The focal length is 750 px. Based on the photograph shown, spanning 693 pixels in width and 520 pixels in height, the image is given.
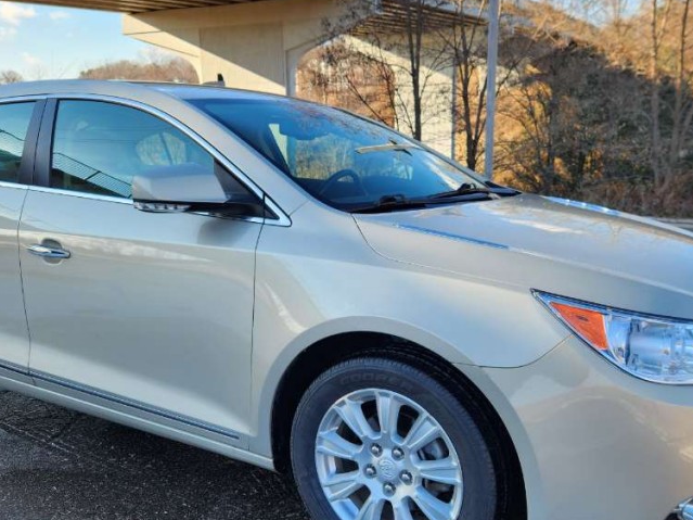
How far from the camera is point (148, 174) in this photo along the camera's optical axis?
271 cm

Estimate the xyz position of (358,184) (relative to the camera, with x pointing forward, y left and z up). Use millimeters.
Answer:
(3052, -46, 303)

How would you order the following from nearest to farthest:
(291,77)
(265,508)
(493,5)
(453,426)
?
(453,426)
(265,508)
(493,5)
(291,77)

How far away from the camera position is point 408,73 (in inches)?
703

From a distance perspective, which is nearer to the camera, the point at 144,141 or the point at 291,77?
the point at 144,141

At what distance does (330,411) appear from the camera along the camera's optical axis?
253 centimetres

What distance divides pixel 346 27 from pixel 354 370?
17815mm

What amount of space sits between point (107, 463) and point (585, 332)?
2256 millimetres

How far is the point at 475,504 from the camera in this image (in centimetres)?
229

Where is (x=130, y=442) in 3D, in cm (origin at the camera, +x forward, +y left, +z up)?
(361, 106, -90)

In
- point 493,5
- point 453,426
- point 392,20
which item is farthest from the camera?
point 392,20

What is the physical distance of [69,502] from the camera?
2.99 metres

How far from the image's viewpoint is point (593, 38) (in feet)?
61.1

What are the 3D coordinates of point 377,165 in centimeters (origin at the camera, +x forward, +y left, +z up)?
(333, -13, 41)

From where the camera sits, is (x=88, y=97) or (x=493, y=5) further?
(x=493, y=5)

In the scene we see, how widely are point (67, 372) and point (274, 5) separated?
3123 centimetres

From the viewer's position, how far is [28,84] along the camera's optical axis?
3.61m

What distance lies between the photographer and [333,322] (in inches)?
96.5

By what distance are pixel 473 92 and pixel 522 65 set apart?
52.9 inches

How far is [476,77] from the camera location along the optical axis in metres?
17.9

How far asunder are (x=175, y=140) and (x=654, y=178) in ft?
57.2

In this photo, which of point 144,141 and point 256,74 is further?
point 256,74

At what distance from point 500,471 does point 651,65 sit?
1839 cm
